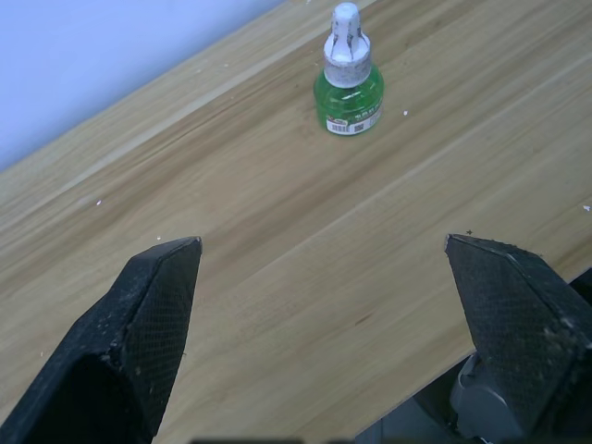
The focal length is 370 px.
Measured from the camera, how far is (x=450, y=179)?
229 mm

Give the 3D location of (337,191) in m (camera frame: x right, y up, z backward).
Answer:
(0.026, 0.019, -0.241)

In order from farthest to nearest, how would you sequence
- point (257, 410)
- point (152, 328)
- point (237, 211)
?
point (237, 211) > point (257, 410) > point (152, 328)

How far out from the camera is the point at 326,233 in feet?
0.759

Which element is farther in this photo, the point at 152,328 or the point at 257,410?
the point at 257,410

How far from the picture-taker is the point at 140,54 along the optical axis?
0.286 meters

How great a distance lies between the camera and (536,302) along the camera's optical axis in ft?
0.215

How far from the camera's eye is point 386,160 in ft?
0.797

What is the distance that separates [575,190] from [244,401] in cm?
22.7

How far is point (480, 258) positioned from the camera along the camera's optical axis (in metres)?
0.086

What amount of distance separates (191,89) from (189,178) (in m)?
0.087

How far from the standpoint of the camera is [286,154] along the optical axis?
262mm

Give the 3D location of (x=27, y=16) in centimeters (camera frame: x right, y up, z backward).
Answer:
(-17.5, 13.2, -23.2)

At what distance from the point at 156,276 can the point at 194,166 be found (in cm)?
21.6

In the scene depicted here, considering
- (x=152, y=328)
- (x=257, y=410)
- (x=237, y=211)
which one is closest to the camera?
(x=152, y=328)

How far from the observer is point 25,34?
23.8 cm

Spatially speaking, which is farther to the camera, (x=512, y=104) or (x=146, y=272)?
(x=512, y=104)

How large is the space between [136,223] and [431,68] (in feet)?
0.805

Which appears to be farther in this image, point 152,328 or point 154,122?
point 154,122

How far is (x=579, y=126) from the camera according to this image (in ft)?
0.742

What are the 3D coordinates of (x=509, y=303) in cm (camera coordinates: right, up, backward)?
(4.3, -1.7, -7.3)

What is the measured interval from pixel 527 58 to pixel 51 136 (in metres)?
0.367

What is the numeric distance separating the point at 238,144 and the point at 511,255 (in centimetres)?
22.7
